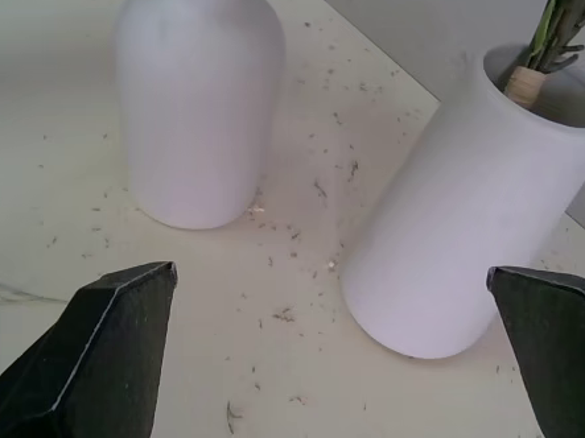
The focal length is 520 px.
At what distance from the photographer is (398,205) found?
0.227 metres

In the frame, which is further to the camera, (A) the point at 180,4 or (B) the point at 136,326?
(A) the point at 180,4

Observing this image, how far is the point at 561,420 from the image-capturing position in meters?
0.081

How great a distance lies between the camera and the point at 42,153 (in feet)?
0.980

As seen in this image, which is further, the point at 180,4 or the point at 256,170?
the point at 256,170

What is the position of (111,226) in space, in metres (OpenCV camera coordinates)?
(-0.096, 0.004, 0.276)

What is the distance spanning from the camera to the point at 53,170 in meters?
0.292

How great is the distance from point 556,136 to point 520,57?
0.049 metres

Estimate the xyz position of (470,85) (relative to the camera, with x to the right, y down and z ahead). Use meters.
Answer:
(0.064, -0.048, 0.188)

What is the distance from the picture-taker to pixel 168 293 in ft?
0.338

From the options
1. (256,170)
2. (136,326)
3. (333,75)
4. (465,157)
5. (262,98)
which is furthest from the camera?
(333,75)

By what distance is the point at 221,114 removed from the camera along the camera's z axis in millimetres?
228

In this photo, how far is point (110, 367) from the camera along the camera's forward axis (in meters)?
0.070

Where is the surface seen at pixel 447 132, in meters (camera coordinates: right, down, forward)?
(0.058, -0.033, 0.198)

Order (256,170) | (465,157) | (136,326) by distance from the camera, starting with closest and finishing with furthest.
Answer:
(136,326), (465,157), (256,170)

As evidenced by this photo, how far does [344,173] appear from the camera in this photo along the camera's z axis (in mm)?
342

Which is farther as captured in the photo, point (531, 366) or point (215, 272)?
point (215, 272)

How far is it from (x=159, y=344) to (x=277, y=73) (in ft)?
0.569

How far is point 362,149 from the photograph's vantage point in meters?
0.362

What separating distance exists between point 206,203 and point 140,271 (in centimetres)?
17.9

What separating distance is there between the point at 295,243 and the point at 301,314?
1.81 inches

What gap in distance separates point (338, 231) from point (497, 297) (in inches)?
8.10

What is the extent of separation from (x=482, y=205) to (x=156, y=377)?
0.144 metres
